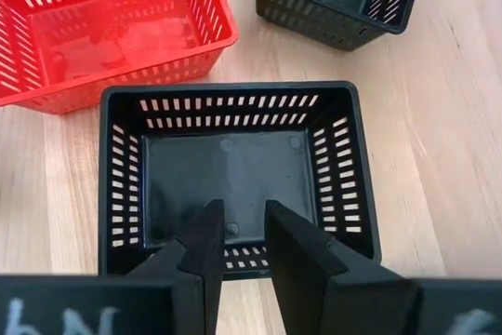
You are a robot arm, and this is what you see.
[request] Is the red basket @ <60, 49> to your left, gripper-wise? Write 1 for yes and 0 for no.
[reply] 1
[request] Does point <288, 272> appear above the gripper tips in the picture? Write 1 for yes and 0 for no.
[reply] 0.
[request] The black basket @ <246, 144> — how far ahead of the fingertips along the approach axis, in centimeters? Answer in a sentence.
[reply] Measured along the approach axis, the fingertips are short of the black basket @ <246, 144> by 12.8 cm.
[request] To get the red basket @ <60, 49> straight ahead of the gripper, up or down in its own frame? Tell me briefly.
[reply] It's up.
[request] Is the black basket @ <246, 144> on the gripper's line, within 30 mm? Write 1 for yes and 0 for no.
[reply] 1
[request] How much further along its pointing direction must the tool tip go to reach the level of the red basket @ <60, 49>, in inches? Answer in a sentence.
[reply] Only counting the approach direction, the red basket @ <60, 49> is forward of the fingertip plane by 6.3 in.
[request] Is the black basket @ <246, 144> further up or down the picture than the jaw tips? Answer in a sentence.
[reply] The black basket @ <246, 144> is further up in the picture.
